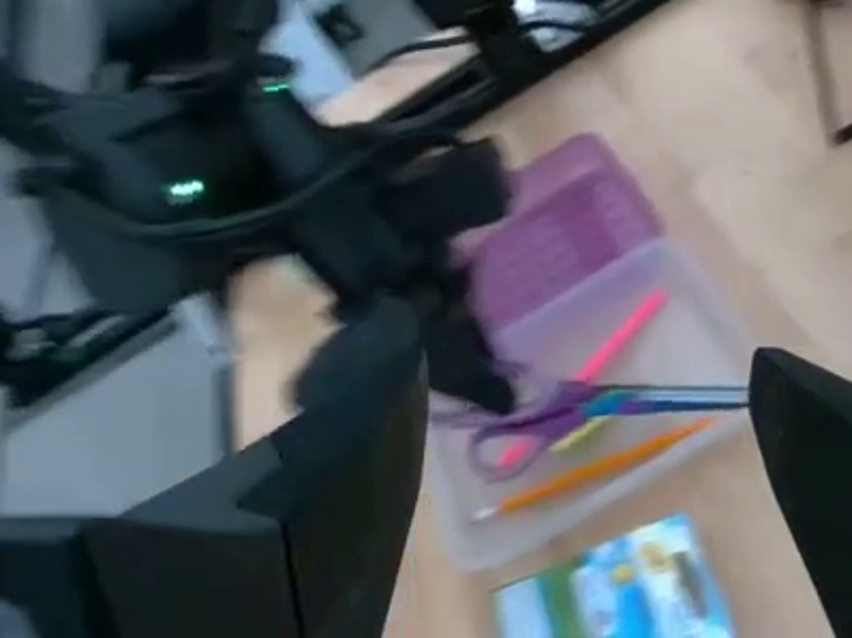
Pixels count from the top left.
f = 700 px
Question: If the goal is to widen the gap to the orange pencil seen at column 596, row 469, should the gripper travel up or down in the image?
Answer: Up

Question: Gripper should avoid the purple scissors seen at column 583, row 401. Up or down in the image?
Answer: Up

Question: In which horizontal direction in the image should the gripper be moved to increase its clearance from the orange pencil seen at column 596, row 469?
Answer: Left

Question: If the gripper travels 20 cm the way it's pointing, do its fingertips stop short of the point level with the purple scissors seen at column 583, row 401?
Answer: Yes

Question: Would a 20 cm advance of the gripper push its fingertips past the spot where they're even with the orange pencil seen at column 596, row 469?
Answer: No

